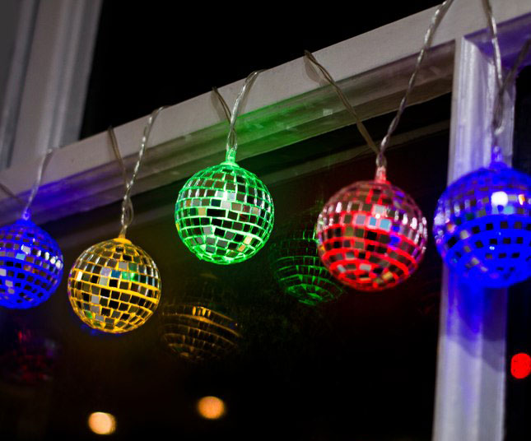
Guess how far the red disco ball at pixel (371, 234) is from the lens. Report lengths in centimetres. Estimated at 47.0 cm.
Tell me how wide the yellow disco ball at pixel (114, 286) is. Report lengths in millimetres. 42 mm wide.
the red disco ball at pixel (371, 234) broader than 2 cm yes
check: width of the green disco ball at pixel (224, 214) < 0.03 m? no
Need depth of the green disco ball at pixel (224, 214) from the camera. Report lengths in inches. About 20.4 in.
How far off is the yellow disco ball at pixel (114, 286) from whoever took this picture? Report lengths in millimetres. Around 541 mm.
